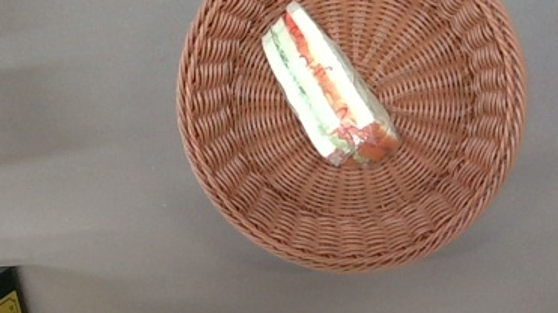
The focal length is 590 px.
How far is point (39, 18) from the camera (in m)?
0.53
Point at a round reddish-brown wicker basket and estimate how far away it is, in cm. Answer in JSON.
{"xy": [403, 3], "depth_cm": 50.0}
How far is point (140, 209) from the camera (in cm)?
58.1
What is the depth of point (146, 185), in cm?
57.4
